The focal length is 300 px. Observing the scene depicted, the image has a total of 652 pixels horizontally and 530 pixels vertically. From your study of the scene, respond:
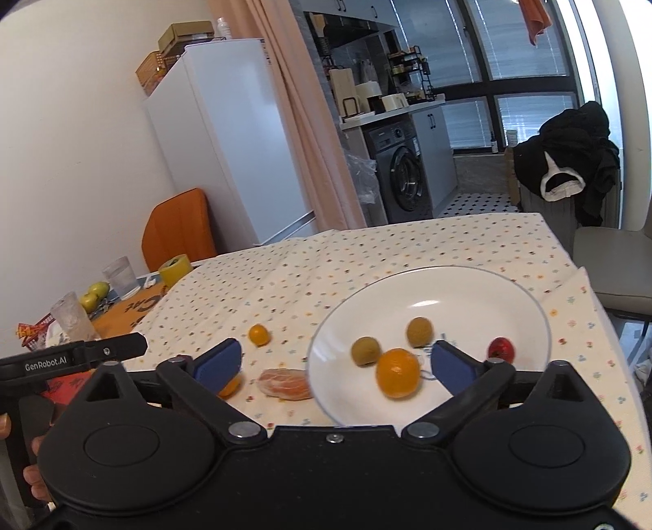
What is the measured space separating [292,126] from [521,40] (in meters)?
2.116

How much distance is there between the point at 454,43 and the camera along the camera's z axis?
196.5 centimetres

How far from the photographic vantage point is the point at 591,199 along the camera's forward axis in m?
0.755

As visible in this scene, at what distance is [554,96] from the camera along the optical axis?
1.678m

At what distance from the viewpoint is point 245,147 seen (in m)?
1.058

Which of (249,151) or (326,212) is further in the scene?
(326,212)

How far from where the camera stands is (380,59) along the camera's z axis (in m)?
2.319

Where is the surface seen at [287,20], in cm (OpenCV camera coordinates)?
(-22.1, -112.8, 102.0)

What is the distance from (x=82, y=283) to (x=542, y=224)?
1.598m

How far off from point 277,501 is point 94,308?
3.193 feet

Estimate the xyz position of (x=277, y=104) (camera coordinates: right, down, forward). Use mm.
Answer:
(-248, -703, 1135)

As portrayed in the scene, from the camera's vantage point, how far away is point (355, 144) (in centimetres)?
157.6

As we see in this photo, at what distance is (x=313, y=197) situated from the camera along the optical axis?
1322 mm

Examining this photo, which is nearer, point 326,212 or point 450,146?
point 326,212

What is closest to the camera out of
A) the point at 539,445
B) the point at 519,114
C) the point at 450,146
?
the point at 539,445

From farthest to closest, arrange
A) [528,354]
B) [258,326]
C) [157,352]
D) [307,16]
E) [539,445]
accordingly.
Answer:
[307,16], [157,352], [258,326], [528,354], [539,445]

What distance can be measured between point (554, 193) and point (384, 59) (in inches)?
88.38

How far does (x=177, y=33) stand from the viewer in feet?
2.636

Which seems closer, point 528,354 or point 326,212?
point 528,354

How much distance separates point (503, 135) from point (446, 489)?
2838 millimetres

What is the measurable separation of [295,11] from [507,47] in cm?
179.2

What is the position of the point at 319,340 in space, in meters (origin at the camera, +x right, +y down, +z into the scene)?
(-0.016, 0.066, 0.277)

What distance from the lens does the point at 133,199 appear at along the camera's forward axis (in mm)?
1190
